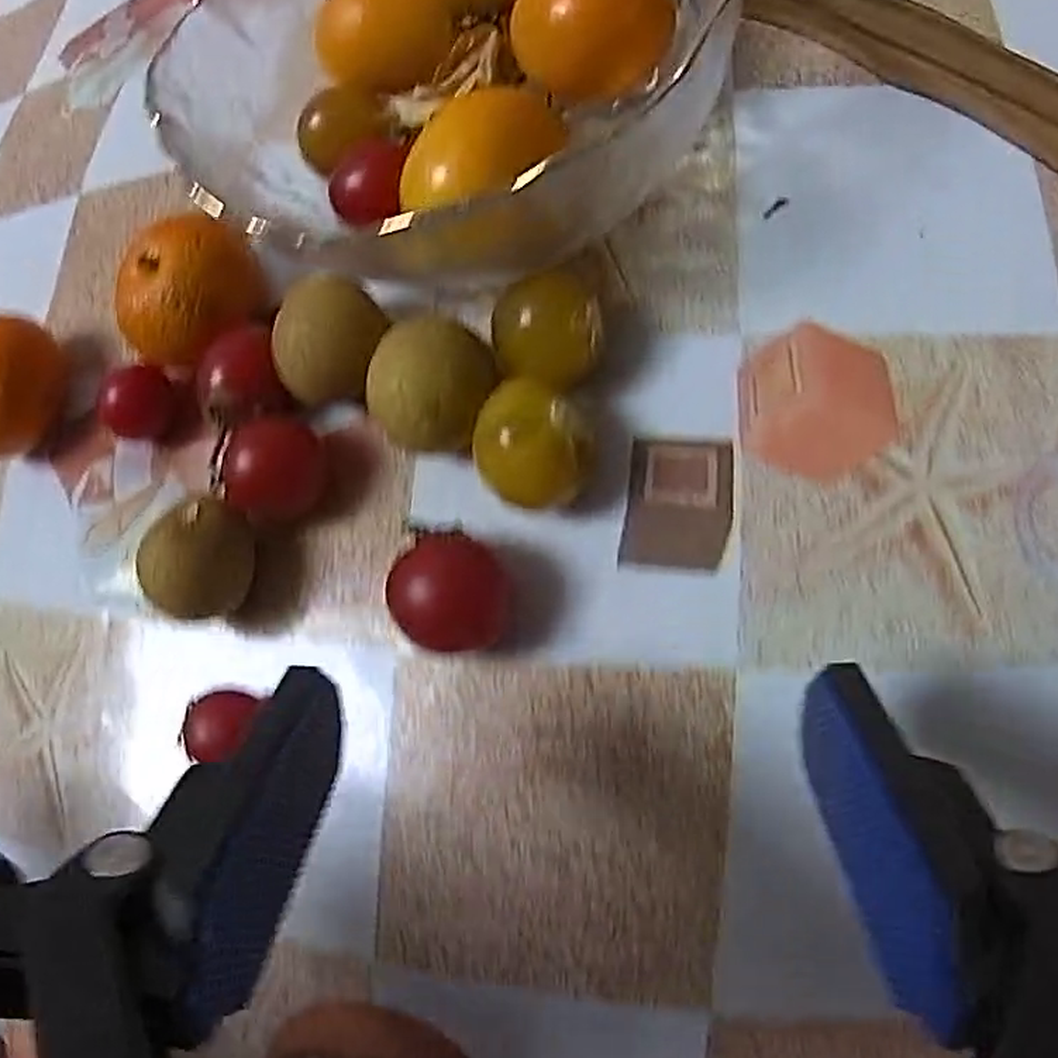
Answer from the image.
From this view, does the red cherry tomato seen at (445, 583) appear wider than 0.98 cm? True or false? True.
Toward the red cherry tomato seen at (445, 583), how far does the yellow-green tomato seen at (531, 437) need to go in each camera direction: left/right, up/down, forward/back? Left 1.5 cm / down 2.5 cm / back 0.3 cm.
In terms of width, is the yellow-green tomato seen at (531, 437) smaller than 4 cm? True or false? True.
